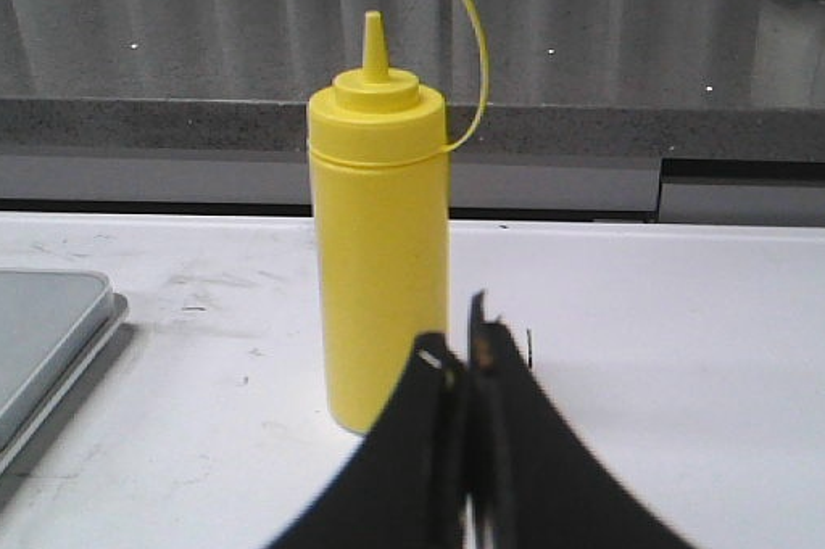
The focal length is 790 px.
Operator: What is the distance that the fingertips are from the scale at (20, 332)? In inches, please. Return JSON.
Robot: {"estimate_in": 14.6}
